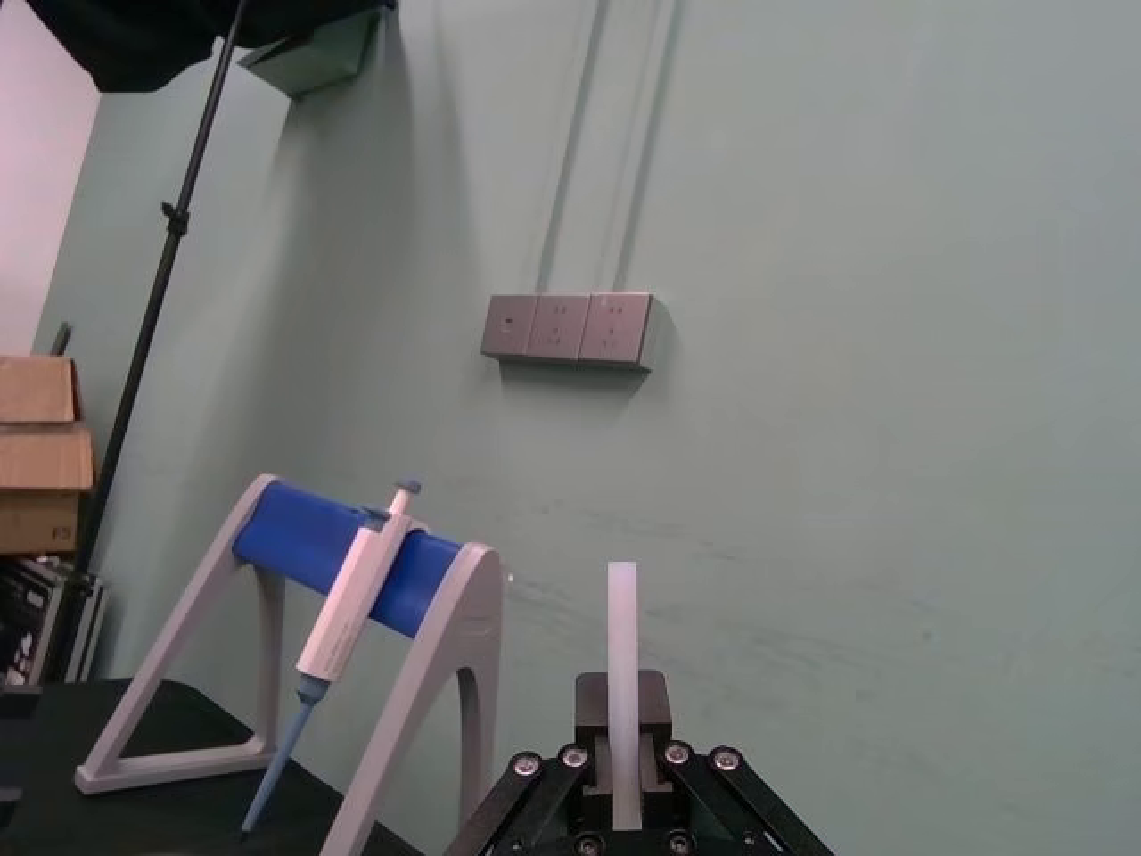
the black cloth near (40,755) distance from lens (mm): 597
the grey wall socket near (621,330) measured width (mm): 92
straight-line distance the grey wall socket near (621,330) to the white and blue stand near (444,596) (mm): 479
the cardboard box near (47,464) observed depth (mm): 1610
